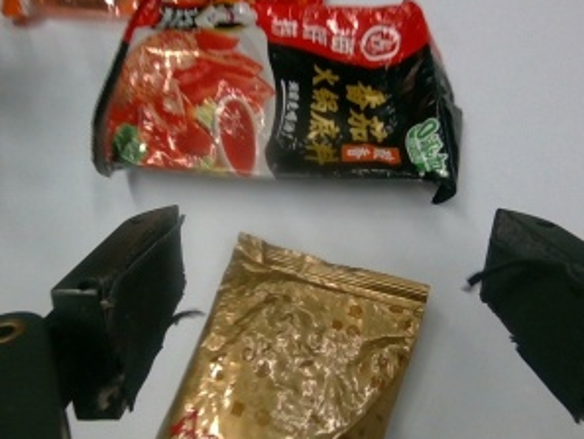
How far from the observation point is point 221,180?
257 mm

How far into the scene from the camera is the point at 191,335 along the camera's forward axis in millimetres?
210

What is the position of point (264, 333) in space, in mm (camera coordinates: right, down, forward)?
(-12, 50, 187)

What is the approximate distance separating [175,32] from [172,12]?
2.8 cm

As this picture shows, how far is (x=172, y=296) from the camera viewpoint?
92mm

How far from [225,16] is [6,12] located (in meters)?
0.191

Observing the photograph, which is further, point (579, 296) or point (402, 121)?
point (402, 121)

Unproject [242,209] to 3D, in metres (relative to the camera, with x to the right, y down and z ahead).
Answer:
(-0.028, -0.006, 0.246)

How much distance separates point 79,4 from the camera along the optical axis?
0.336m

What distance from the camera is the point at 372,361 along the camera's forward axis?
180 mm

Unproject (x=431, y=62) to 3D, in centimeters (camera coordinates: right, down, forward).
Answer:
(8.4, -9.5, 25.6)

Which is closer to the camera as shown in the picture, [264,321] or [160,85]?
[264,321]

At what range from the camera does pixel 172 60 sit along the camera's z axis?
0.259m

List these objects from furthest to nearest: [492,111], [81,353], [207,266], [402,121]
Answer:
[492,111] > [402,121] > [207,266] > [81,353]

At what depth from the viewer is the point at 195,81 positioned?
0.817 feet

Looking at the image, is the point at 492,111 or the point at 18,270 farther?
the point at 492,111

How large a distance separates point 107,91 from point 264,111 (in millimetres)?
97

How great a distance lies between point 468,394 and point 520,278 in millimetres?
129

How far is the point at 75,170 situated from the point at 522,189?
26.8cm

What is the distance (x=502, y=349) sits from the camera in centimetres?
20.1

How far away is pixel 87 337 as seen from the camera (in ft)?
0.224

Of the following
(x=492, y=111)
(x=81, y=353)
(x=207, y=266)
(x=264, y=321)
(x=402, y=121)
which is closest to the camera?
(x=81, y=353)

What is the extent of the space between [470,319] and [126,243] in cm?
18.0
